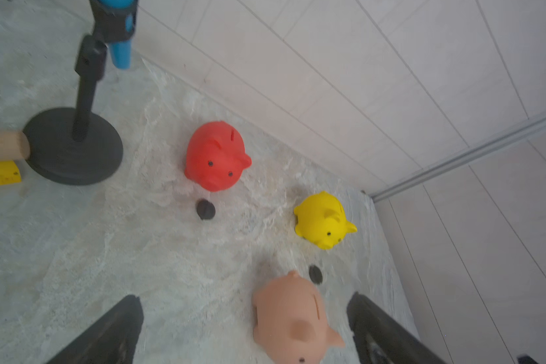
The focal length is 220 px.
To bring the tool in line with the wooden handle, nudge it left.
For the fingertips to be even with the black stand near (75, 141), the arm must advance 21.6 cm.
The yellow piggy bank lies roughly 39.9 cm from the fingertips.
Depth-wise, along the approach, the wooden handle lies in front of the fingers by 15.6 cm.
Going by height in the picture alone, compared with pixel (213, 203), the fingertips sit lower.
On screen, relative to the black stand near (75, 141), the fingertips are lower.
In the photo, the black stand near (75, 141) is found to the left of the gripper.
